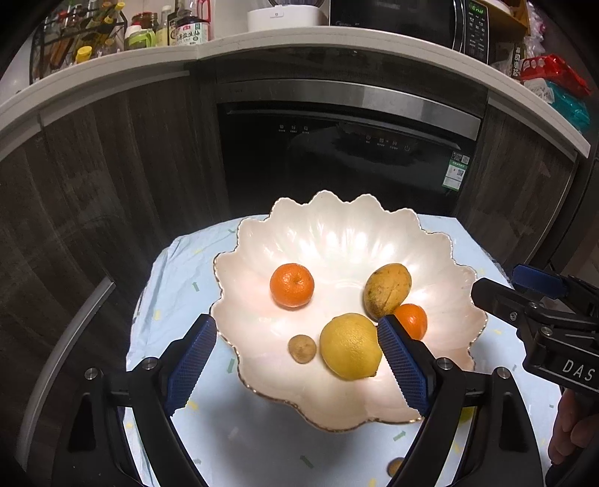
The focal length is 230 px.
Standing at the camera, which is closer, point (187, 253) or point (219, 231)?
point (187, 253)

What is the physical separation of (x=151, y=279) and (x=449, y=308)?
381 mm

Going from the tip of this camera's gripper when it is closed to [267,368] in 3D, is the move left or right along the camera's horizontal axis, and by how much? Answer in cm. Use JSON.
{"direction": "left", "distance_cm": 2.5}

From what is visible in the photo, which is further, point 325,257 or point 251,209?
point 251,209

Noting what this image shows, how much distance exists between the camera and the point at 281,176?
54.3 cm

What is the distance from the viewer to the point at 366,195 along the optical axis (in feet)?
1.000

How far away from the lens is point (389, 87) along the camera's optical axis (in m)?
0.323

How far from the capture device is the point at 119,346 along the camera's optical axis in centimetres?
37.9

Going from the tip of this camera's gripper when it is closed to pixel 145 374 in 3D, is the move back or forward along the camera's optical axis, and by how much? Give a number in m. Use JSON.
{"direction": "back", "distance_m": 0.070}

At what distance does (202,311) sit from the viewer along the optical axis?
24.6cm

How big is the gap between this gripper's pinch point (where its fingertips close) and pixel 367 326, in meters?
0.084

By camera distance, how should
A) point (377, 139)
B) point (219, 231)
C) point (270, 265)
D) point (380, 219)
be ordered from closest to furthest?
1. point (270, 265)
2. point (380, 219)
3. point (219, 231)
4. point (377, 139)

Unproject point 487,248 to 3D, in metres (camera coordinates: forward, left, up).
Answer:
(0.453, -0.506, 0.017)

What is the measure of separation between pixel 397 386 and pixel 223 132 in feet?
1.987

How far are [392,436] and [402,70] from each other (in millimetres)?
538

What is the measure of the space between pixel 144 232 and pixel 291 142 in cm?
38.3

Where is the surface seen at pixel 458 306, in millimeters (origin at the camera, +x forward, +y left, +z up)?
(209, -182, -58)

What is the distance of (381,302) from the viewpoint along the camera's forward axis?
0.746ft

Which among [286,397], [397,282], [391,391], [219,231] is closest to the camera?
[286,397]

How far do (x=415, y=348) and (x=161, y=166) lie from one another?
0.532 m

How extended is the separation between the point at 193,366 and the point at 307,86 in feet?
1.588

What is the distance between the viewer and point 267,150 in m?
0.503

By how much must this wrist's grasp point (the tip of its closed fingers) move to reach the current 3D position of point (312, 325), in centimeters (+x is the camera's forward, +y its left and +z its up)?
(10.9, -1.7, -4.1)

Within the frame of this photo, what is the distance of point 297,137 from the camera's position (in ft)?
1.509

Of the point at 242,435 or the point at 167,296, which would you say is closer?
the point at 242,435

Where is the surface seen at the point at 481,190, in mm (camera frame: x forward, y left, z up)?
(375, -412, 143)

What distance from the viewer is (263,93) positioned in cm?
40.4
